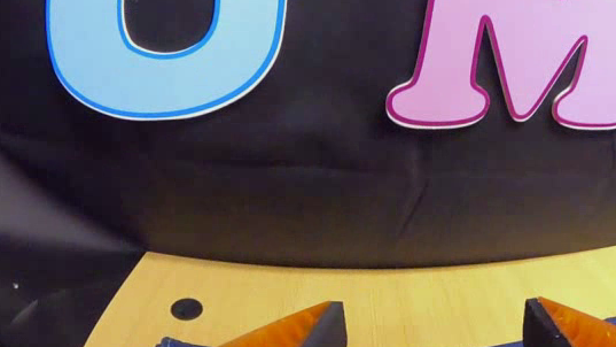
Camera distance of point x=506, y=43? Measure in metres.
0.328 m
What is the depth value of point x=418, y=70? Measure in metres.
0.359 m
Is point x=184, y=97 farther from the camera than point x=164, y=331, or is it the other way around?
point x=164, y=331
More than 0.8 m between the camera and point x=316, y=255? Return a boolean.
false
